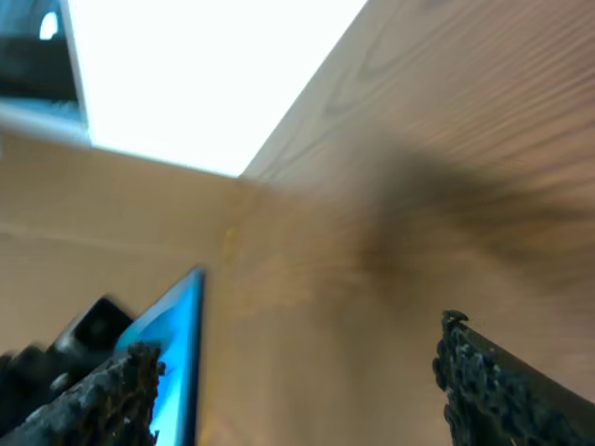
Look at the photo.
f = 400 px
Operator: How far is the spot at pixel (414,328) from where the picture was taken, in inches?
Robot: Roughly 11.8 in
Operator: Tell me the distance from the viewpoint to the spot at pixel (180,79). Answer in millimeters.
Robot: Roughly 671 mm
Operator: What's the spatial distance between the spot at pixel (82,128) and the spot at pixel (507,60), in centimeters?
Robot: Roughly 82.7 cm
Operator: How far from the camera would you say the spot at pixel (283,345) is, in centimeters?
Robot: Roughly 53.1 cm
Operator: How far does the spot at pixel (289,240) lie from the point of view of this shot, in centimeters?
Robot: Roughly 59.5 cm
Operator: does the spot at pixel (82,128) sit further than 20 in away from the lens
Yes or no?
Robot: Yes
